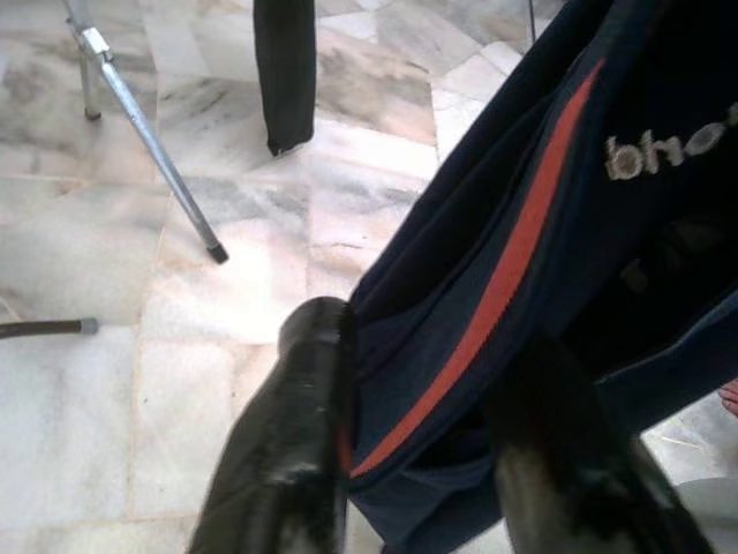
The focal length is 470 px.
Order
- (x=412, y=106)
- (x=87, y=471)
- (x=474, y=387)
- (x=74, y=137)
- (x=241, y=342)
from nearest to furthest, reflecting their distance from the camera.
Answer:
(x=474, y=387), (x=87, y=471), (x=241, y=342), (x=74, y=137), (x=412, y=106)

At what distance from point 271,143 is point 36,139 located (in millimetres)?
472

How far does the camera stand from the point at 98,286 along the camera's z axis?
2.630 ft

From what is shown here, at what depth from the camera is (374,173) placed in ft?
3.429

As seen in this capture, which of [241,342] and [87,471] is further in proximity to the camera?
[241,342]

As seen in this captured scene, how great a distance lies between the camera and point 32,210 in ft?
2.803

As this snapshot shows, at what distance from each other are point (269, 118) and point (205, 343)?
44.0cm

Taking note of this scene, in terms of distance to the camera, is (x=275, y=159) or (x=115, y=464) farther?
(x=275, y=159)

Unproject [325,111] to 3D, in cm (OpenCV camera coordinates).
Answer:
(-12.0, -39.9, 112.4)

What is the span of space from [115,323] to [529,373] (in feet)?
2.765

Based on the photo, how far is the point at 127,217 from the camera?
2.887 ft

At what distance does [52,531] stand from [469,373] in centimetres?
77.2

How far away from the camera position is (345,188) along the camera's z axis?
100.8 cm

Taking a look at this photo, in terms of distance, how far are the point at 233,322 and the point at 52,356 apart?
278 mm

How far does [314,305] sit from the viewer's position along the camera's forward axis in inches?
3.30

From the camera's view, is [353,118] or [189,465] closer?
[189,465]

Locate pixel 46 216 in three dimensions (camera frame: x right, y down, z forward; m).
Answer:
(-0.605, -0.112, 0.854)

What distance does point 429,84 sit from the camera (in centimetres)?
124.9

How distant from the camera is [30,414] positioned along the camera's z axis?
684 mm

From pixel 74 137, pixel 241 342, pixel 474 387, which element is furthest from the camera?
pixel 74 137

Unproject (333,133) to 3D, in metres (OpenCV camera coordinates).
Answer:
(-0.097, -0.335, 1.091)

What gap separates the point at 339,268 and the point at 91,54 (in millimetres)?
525

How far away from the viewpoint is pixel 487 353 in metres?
0.069
